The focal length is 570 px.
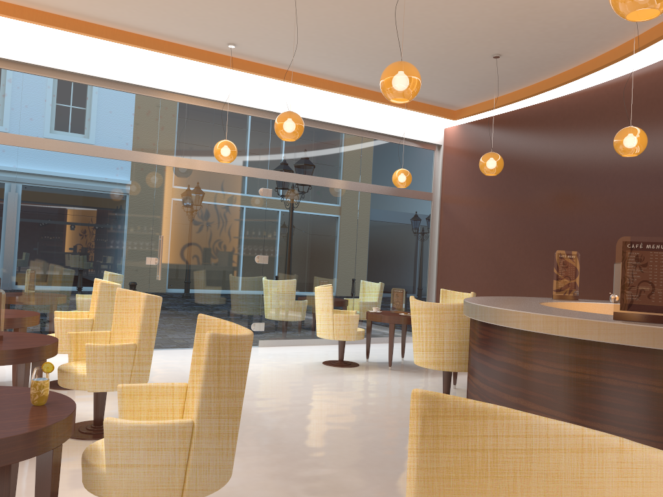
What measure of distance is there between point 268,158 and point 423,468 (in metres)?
7.57

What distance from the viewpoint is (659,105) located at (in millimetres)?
6494

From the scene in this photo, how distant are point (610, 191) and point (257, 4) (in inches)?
188

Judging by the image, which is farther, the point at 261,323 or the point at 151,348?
the point at 261,323

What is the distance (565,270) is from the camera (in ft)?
15.9

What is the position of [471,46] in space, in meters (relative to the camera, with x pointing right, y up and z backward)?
(1.69, 2.43, -6.93)

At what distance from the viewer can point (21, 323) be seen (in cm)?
507

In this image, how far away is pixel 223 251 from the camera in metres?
8.22

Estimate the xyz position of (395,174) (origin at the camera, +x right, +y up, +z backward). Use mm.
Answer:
(962, 1108, -8578)

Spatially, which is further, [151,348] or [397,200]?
[397,200]

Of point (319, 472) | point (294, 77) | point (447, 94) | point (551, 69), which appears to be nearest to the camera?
point (319, 472)

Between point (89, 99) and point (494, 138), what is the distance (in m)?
5.97

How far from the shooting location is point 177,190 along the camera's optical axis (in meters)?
7.88

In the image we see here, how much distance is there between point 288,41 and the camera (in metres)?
7.08

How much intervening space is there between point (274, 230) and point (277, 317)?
1309 millimetres

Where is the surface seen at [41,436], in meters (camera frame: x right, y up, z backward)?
(-1.01, -0.65, -1.99)

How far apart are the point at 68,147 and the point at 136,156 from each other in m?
0.82

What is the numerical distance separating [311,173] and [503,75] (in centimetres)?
312

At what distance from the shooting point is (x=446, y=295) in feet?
27.2

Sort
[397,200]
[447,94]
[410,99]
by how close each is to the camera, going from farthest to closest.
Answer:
[397,200] → [447,94] → [410,99]

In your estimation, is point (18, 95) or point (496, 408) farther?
point (18, 95)

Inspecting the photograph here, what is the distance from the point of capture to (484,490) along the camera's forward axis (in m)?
1.30

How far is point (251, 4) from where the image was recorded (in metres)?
6.09
